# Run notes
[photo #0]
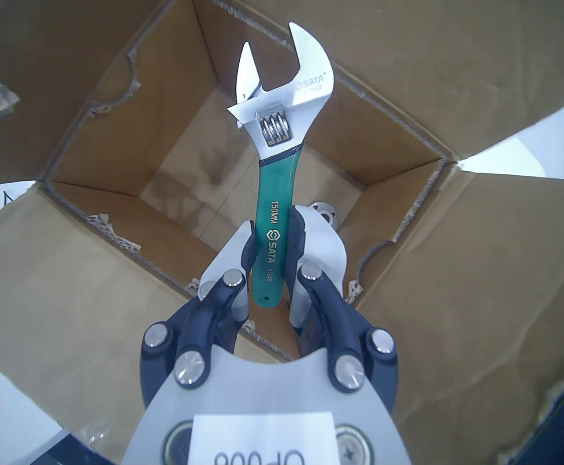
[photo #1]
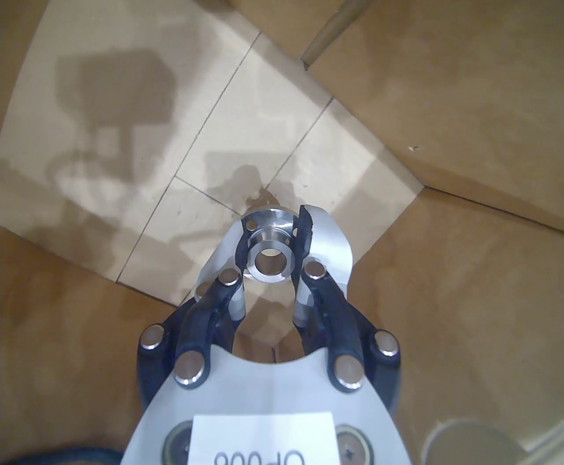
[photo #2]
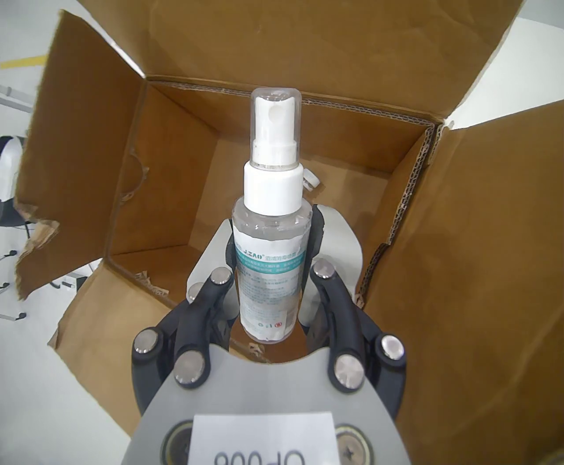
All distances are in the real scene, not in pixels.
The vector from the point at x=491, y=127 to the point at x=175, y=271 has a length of 33.6 centimetres.
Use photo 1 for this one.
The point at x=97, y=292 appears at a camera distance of 16.3 centimetres.
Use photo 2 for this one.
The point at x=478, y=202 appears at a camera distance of 9.4 centimetres.
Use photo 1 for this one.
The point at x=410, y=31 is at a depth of 6.1 centimetres.
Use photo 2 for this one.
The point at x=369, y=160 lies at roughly 26.2 centimetres from the camera.
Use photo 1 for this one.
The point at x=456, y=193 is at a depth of 14.3 centimetres.
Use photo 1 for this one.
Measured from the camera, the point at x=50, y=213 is 14.8 centimetres away.
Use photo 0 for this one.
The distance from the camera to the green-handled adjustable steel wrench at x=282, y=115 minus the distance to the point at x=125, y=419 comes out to -3.6 centimetres.
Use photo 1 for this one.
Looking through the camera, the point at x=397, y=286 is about 15.5 centimetres away.
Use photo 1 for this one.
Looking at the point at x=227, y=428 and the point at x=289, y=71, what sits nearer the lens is the point at x=227, y=428.
